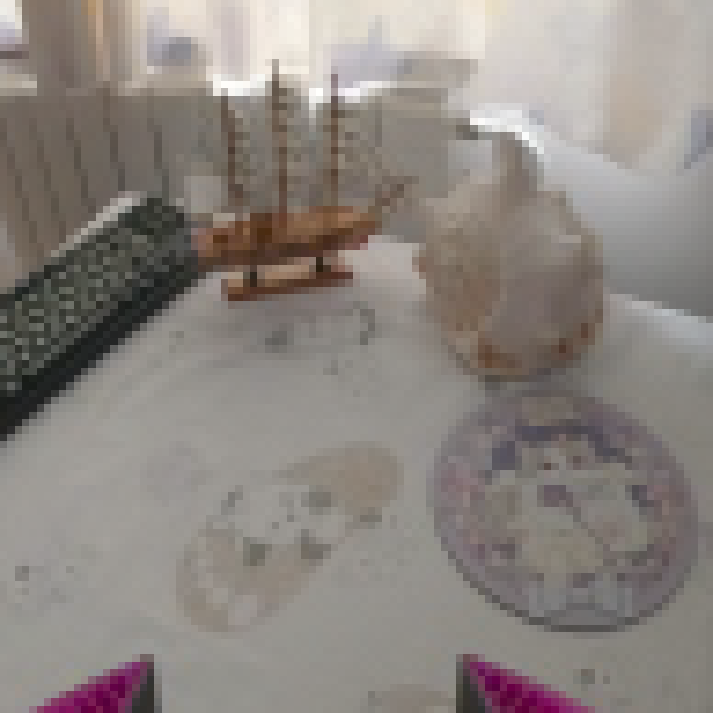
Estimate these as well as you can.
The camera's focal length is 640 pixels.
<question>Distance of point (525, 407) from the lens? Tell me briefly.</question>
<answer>About 54 centimetres.</answer>
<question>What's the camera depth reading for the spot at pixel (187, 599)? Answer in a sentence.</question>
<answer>It's 40 centimetres away.</answer>
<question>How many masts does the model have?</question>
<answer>Three masts</answer>
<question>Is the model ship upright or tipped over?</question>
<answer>The model ship is upright on its stand.</answer>
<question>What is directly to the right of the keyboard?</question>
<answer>The wooden model ship</answer>
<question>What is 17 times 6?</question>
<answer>It's 102</answer>
